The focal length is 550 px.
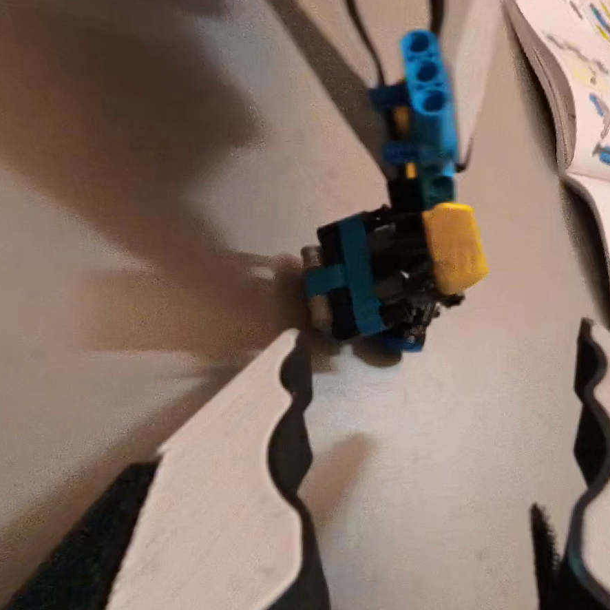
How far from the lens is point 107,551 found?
3.12 inches

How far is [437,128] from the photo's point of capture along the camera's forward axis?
0.115 m

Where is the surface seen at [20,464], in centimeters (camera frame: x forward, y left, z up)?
(14.6, 6.3, -3.8)

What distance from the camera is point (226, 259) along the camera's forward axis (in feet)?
0.614

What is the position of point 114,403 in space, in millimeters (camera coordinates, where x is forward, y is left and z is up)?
(158, 46, -27)

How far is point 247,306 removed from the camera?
0.599 feet

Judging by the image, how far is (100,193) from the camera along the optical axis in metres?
0.183

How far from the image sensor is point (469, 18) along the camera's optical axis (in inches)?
5.10

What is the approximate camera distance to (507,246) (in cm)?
23.7

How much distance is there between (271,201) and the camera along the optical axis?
203mm

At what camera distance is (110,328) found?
166 mm
